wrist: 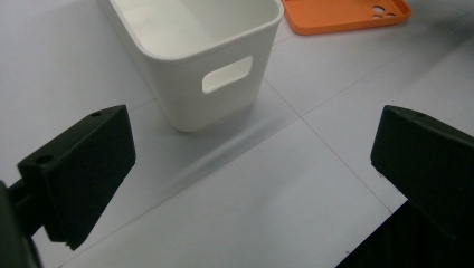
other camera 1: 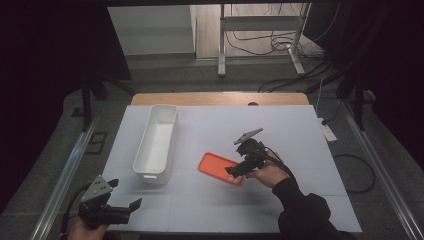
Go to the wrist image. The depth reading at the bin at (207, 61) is 14.5 centimeters.
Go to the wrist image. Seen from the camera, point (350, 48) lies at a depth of 28.0 centimeters.
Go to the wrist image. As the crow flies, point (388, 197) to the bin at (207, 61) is 17.7 centimeters.
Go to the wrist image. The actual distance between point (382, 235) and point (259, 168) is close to 10.5 centimeters.
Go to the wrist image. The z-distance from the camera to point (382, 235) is 18.0 centimeters.
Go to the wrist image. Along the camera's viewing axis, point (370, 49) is 28.1 centimeters out.
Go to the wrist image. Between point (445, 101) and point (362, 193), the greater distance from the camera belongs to point (445, 101).
